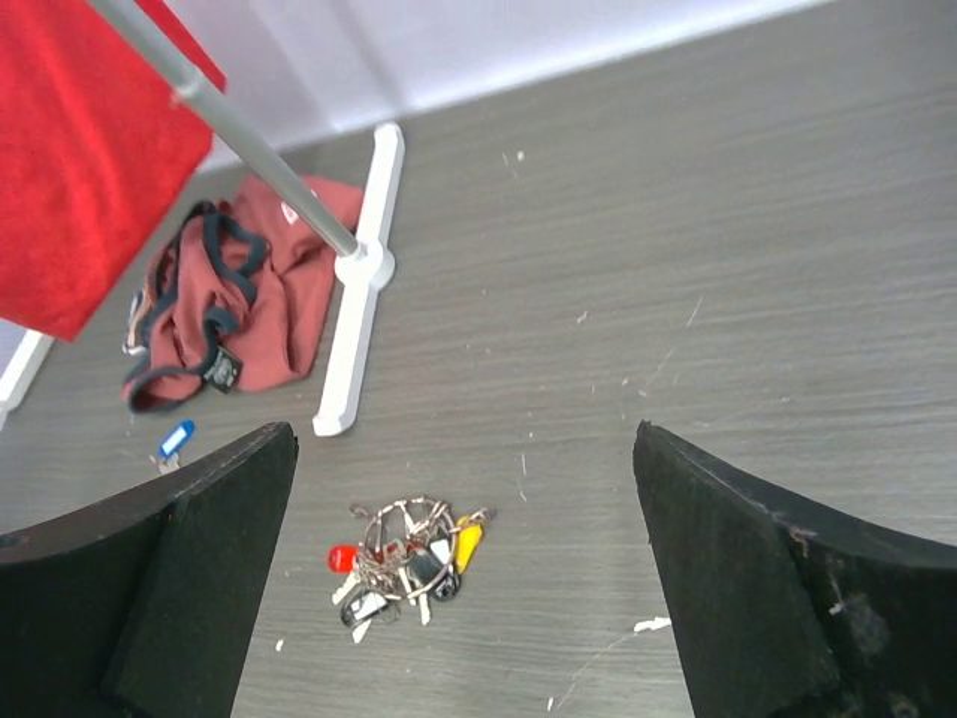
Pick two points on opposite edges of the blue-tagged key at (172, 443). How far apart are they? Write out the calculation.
Actual span ≈ 5.1 cm
Edges: (160, 458), (192, 422)
Span in the image = √((192 - 160)² + (458 - 422)²) = 48 px
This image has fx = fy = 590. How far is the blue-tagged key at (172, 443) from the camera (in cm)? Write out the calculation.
Distance = focal length · actual span / span in the image = 590 · 5.1 / 48 = 62.7 cm
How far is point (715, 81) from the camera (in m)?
0.559
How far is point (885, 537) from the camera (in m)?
0.075
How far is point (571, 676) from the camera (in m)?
0.401
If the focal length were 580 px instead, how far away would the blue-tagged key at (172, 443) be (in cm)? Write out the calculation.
Distance = focal length · actual span / span in the image = 580 · 5.1 / 48 = 61.6 cm
